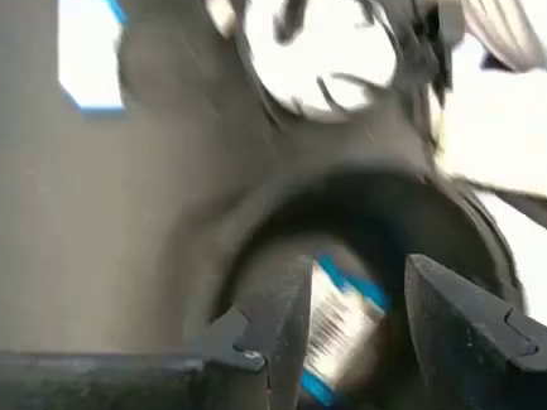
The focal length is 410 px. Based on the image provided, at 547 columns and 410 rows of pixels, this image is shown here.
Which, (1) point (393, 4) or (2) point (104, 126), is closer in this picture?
(2) point (104, 126)

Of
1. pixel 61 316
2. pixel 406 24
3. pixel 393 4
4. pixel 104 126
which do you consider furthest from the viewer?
pixel 393 4

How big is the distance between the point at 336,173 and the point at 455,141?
0.22 m

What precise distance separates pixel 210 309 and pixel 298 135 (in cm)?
15.3

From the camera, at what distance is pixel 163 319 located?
0.961 feet

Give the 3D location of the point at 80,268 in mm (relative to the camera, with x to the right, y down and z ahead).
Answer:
(-130, 43, 286)

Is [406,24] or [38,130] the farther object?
[406,24]

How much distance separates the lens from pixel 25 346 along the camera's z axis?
27.2cm

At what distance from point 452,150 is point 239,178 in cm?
20.7

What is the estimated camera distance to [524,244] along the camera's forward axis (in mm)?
387

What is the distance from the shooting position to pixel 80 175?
29.5 cm

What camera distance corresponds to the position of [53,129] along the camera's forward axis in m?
0.30

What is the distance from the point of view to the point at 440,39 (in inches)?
12.94

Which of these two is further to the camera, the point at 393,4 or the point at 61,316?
the point at 393,4

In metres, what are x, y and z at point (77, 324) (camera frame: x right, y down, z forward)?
(-0.129, 0.079, 0.281)

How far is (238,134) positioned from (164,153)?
58 millimetres

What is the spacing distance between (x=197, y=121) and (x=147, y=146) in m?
0.04

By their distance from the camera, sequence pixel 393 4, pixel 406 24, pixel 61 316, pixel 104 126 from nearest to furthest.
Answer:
pixel 61 316, pixel 104 126, pixel 406 24, pixel 393 4

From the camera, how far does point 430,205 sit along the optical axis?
9.00 inches

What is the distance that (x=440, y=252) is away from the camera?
0.25 meters

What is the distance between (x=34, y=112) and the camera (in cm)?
29.5

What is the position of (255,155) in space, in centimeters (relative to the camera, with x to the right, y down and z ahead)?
(-1.3, -3.9, 32.7)

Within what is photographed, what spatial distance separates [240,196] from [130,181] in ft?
0.26
